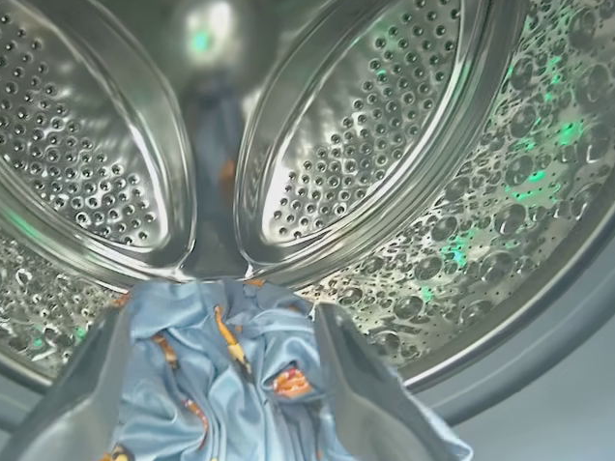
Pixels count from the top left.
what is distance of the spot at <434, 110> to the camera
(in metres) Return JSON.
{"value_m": 0.466}

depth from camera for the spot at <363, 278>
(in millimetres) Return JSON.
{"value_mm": 452}

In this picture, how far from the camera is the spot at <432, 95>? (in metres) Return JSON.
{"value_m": 0.464}

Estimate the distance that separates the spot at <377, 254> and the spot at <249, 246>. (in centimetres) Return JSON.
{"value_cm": 12.6}

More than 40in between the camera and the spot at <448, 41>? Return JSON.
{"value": false}

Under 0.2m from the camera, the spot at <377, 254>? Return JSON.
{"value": false}

